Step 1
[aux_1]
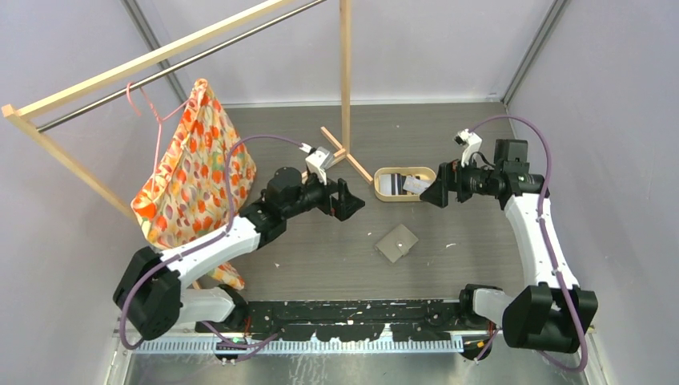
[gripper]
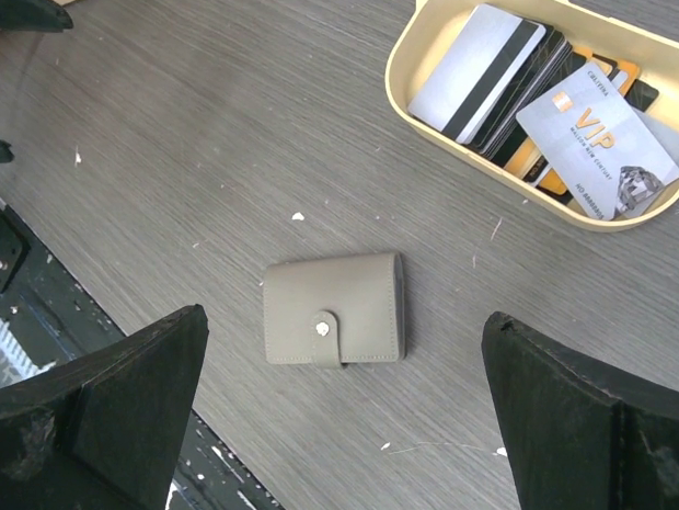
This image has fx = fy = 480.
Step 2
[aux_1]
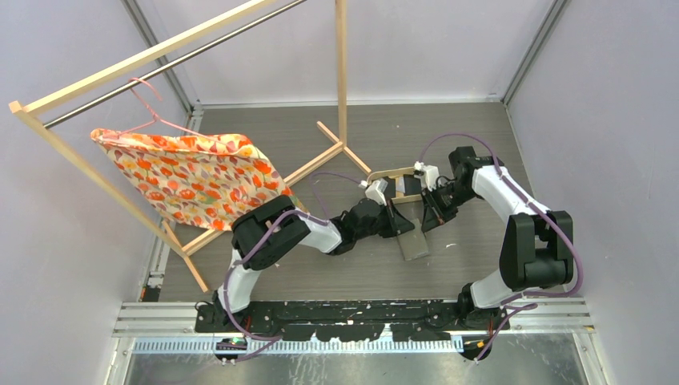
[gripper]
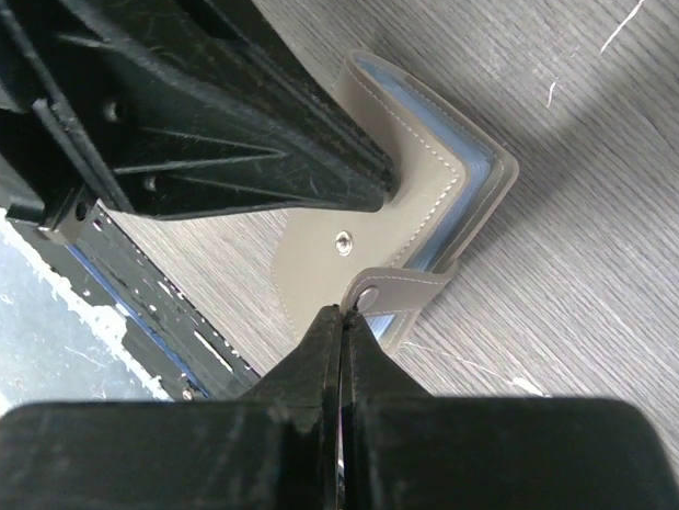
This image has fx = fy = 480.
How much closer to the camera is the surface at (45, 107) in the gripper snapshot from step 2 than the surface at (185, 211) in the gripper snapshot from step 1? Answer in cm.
32.3

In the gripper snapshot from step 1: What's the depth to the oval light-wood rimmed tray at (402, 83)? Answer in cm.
32.5

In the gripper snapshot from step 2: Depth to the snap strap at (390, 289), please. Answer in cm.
14.5

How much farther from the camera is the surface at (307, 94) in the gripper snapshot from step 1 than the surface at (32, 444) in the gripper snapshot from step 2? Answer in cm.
35.4

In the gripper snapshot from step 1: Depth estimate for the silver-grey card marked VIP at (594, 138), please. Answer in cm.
27.7

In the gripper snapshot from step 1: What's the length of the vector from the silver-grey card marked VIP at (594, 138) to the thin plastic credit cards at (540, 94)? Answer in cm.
4.4

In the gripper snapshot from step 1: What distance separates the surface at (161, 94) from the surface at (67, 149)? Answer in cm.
13.7

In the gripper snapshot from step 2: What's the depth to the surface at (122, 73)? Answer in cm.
11.7

